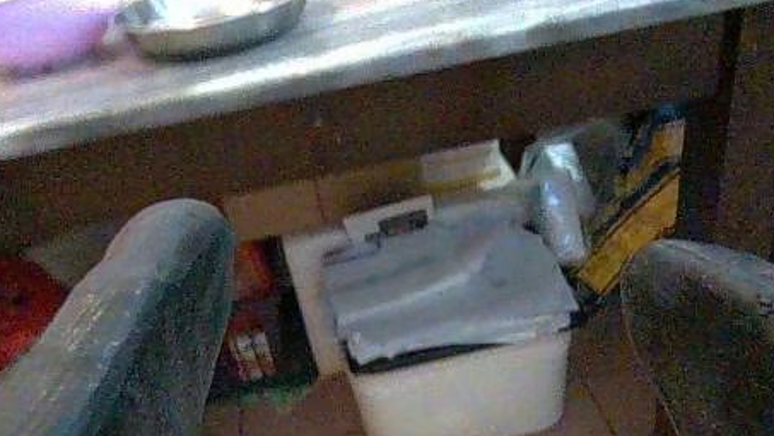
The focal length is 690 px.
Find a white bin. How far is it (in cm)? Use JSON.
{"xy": [484, 395], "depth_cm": 97.7}
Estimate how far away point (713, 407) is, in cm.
8.2
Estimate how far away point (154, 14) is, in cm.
55.1
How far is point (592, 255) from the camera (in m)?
1.07
